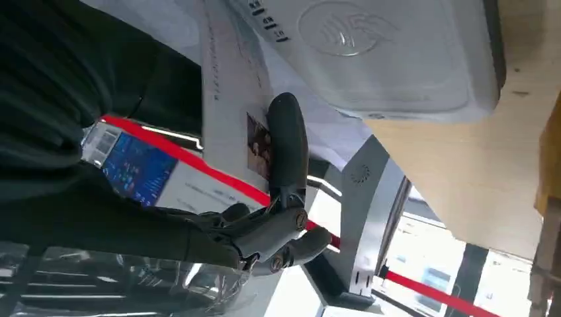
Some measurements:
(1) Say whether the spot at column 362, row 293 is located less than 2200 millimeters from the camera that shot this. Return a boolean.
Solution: true
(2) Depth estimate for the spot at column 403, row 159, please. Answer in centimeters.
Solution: approximately 27.1 centimeters
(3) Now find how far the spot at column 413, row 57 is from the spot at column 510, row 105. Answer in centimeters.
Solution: approximately 8.8 centimeters
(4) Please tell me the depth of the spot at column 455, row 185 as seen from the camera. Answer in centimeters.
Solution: approximately 28.1 centimeters
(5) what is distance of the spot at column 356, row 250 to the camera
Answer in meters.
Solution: approximately 1.119 meters
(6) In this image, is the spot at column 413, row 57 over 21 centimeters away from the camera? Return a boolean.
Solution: false
